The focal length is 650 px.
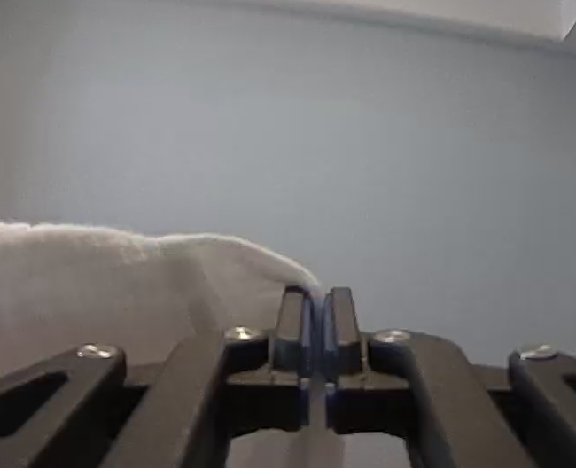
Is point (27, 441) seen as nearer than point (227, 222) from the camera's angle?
Yes

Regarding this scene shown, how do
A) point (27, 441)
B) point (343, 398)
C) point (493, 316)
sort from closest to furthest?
point (27, 441), point (343, 398), point (493, 316)

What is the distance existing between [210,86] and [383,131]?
681mm

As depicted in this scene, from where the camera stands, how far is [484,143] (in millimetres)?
2422

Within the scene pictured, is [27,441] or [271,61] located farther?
[271,61]

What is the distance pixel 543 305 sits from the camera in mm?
2259

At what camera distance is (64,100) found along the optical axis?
98.57 inches

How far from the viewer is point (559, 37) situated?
2.442m

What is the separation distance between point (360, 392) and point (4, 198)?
2.564 metres

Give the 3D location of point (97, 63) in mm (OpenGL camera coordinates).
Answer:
(-771, 667, -2538)

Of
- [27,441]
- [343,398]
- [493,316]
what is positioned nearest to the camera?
[27,441]

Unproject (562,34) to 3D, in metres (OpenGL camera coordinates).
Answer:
(1.104, 0.784, -2.438)

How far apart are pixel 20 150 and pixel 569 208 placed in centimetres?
211.1

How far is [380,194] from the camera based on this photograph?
2.389m

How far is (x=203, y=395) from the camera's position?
0.272 feet

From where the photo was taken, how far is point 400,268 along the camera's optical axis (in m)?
2.322

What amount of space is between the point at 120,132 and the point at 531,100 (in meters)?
1.597

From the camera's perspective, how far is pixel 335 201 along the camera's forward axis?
2.389 meters

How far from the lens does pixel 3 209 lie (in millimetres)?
2398

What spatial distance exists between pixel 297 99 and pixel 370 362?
2438mm

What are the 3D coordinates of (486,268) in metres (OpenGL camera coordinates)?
(0.704, -0.131, -2.308)

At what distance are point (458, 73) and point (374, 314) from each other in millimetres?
995

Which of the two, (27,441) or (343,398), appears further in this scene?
(343,398)
